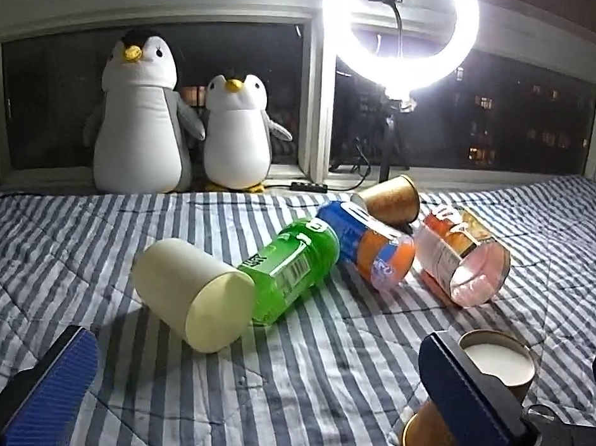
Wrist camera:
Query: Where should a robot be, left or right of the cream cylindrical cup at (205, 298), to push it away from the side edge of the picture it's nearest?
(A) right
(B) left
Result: (B)
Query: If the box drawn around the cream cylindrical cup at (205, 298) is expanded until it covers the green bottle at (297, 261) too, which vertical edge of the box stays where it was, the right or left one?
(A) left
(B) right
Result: (A)
